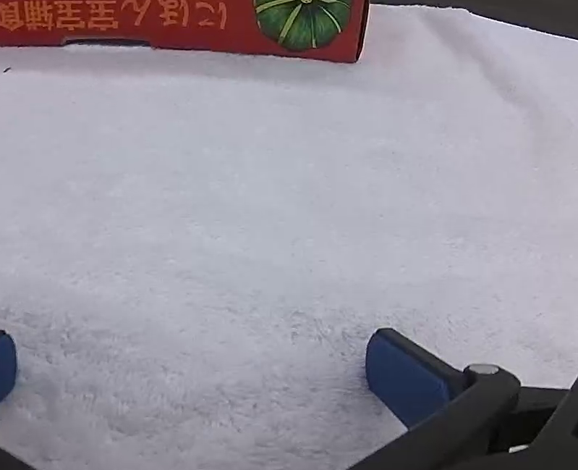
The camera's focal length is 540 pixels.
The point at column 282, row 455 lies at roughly 129 mm from the camera.
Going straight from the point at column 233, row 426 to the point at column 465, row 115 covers 218 mm.
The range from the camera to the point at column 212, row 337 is 155 mm.
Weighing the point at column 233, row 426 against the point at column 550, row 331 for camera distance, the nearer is the point at column 233, row 426.
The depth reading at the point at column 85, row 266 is 169 mm.
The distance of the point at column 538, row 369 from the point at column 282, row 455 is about 87 mm.
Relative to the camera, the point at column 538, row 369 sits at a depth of 157 mm.
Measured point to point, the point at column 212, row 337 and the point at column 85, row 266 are 51 mm apart.
